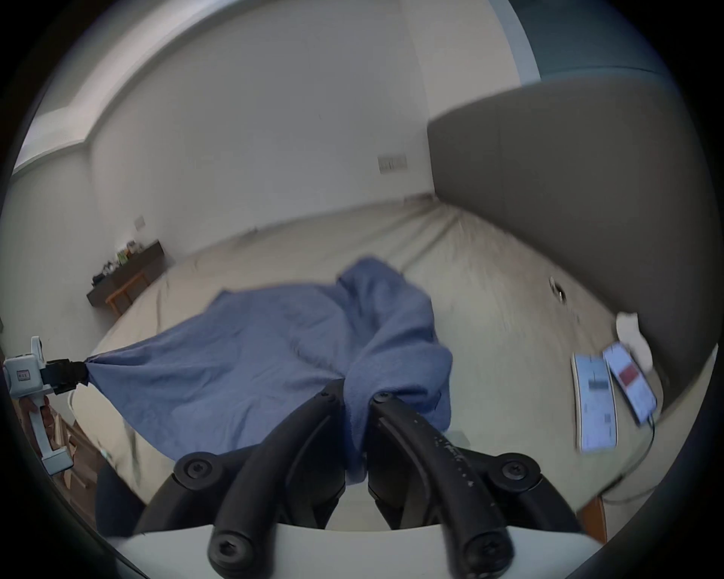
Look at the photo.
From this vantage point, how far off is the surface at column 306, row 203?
129.8 cm
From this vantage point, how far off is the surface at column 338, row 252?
69.4 cm
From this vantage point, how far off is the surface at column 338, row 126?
104.0 cm
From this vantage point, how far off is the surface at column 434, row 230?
71.9 cm
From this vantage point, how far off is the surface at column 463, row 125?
63.9 cm
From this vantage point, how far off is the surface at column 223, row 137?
97.7 cm
